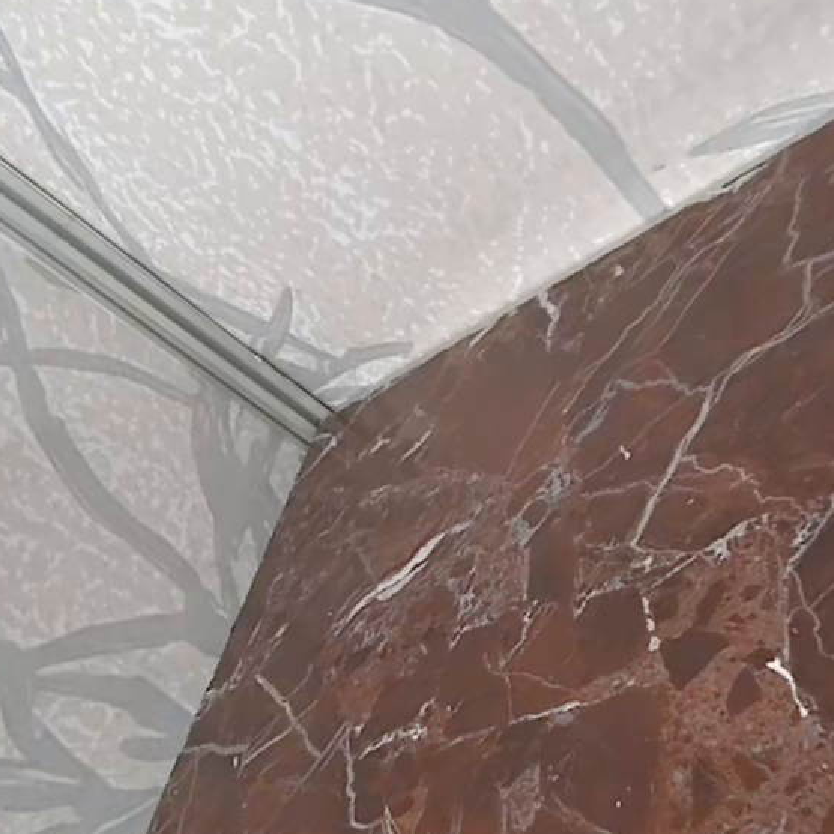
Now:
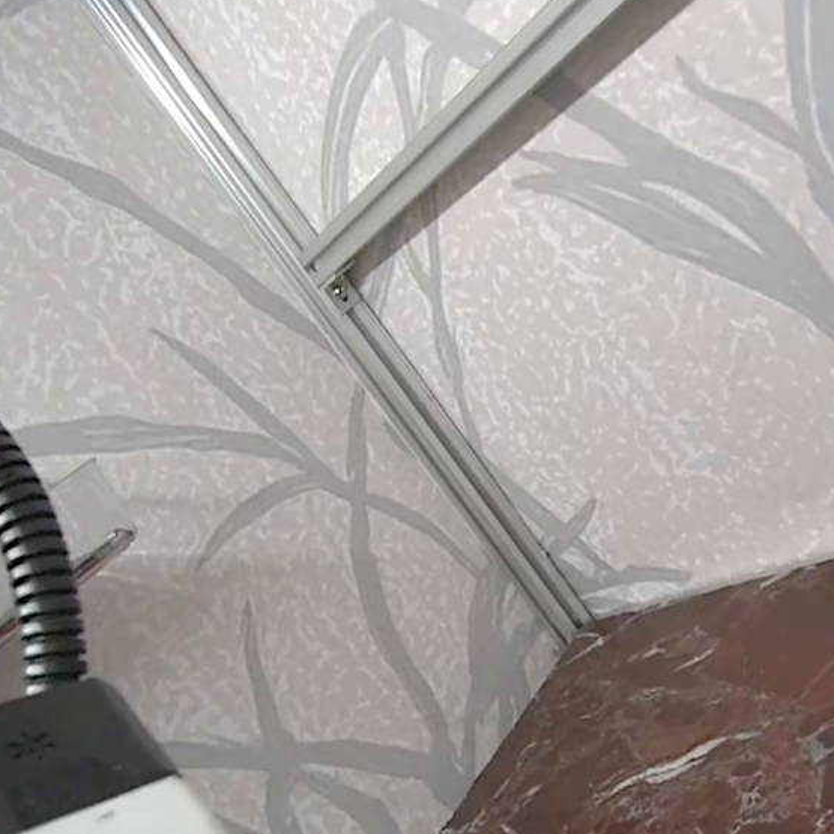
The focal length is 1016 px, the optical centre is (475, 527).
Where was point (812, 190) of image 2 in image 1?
out of view
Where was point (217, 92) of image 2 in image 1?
out of view
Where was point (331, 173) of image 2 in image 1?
out of view
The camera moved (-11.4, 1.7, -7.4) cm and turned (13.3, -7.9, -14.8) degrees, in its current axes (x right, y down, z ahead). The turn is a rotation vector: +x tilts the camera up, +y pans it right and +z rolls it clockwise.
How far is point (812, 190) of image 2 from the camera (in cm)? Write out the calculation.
Same point in image 1: out of view, so can't triangulate
Depth by eye ≈ 62.6 cm
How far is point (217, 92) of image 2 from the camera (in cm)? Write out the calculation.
Same point in image 1: out of view, so can't triangulate
Depth by eye ≈ 86.2 cm
